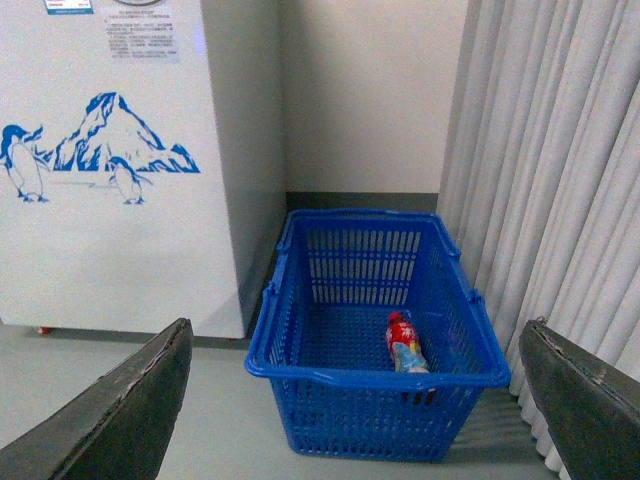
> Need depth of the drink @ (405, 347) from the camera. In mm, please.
About 756 millimetres from the camera.
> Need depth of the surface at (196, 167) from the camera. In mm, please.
About 599 millimetres from the camera.
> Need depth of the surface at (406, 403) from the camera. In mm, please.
About 557 millimetres from the camera.
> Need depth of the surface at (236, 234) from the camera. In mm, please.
About 688 millimetres from the camera.
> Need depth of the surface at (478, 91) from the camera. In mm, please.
About 792 millimetres from the camera.
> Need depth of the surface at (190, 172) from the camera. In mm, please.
About 605 millimetres from the camera.
